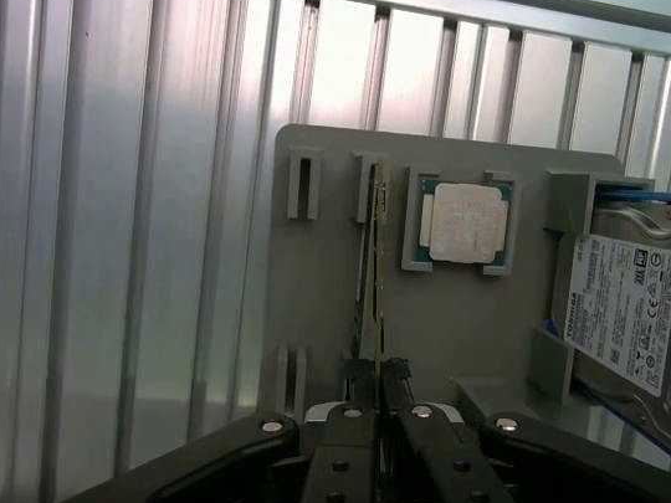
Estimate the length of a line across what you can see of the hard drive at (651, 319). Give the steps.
Real span ≈ 10.2 cm
Opposite edges: (651, 203), (651, 437)
Span in the image = 437 - 203 = 234 px
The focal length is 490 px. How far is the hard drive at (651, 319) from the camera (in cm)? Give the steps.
Depth = focal length * real span / span in the image = 490 * 10.2 / 234 = 21.4 cm
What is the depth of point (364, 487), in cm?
7.9
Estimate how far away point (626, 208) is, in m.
0.233
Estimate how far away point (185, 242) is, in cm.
27.2
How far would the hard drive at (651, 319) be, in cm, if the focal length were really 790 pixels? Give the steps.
Depth = focal length * real span / span in the image = 790 * 10.2 / 234 = 34.4 cm
